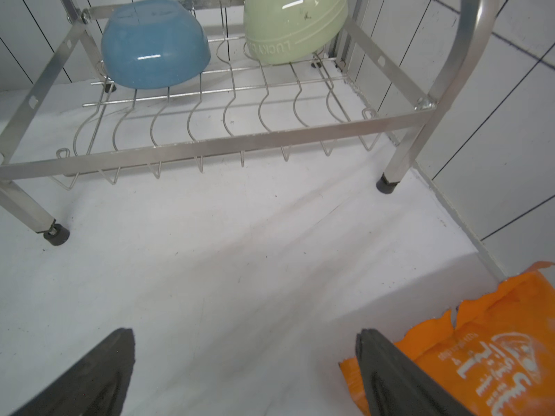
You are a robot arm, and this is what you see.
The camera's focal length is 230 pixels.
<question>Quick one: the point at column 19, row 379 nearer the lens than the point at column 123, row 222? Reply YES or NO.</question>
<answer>YES</answer>
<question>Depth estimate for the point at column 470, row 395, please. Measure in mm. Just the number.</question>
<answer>133</answer>
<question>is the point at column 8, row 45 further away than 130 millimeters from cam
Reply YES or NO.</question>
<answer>YES</answer>
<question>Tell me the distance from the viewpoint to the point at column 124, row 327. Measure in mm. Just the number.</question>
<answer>157</answer>
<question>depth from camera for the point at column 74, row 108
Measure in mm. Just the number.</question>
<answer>289</answer>
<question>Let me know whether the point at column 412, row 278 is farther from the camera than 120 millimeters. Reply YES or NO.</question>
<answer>YES</answer>
